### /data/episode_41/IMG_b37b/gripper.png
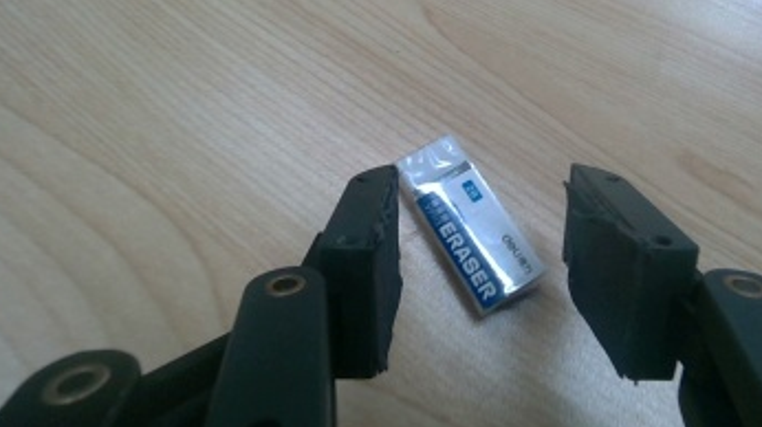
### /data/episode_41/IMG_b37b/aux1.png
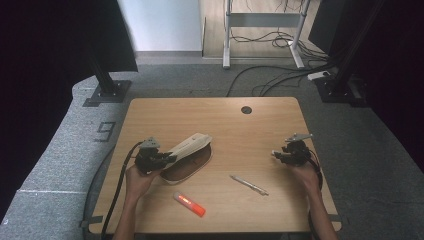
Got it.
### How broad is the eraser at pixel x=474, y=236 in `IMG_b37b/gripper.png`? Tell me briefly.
roughly 0.018 m

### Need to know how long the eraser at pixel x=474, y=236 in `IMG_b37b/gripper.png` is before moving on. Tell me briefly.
Looks like 0.039 m.

